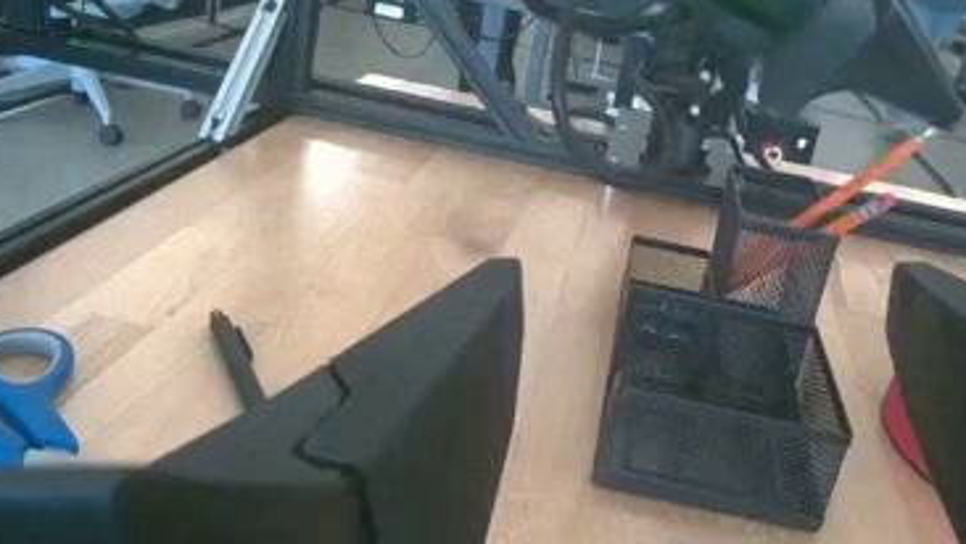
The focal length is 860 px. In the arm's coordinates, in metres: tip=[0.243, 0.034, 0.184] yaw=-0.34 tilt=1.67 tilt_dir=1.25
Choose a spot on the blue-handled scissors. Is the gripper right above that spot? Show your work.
Blue-handled scissors: pixel (9, 423)
Spot straight below the gripper: below the image
Error right in the image: about -0.225 m
Error up in the image: about 0.208 m
Image right, in the arm's axes = (cos(yaw), sin(yaw)) = (cos(-0.34), sin(-0.34)) = (0.943, -0.333)
Image up, in the arm's axes = (-sin(yaw), cos(yaw)) = (0.333, 0.943)
Move = error right * image right + error up * image up = -0.225 * (0.943, -0.333) + 0.208 * (0.333, 0.943) = (-0.143, 0.271) m
Target = tip + move = (0.243, 0.034) + (-0.143, 0.271) = (0.100, 0.305) m
Distance to move = sqrt((-0.143)^2 + 0.271^2) = 0.306 m
Lined up (within 0.02 m)? 0.306 >= 0.02, so no
